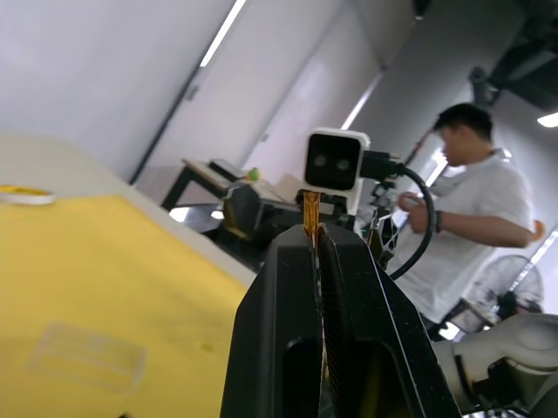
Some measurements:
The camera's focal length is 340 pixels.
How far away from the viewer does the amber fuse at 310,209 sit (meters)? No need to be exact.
0.10
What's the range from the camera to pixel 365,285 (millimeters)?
67
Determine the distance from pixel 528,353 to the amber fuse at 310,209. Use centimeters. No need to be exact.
30
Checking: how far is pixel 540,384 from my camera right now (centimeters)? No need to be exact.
27
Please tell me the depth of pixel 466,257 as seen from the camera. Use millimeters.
1216
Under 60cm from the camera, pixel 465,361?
yes
